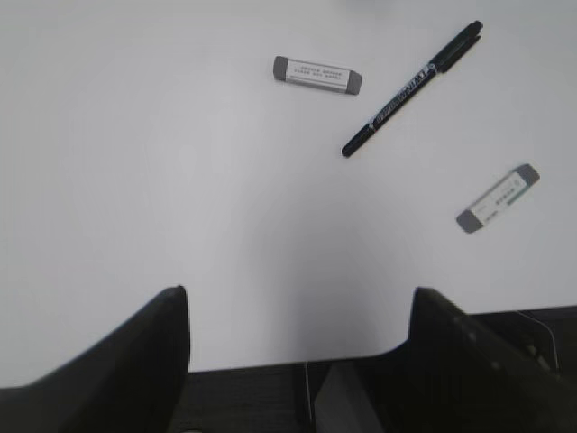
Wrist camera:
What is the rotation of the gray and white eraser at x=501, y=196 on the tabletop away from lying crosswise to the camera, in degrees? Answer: 40°
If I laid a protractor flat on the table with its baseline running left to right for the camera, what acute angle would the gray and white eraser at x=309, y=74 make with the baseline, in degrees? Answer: 11°
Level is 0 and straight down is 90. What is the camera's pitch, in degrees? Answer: 89°
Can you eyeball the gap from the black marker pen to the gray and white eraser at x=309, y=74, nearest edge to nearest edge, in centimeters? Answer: 2.1 centimetres
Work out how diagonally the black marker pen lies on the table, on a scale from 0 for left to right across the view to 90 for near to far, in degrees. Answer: 44°
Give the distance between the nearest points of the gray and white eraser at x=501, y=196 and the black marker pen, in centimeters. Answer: 8.6 centimetres
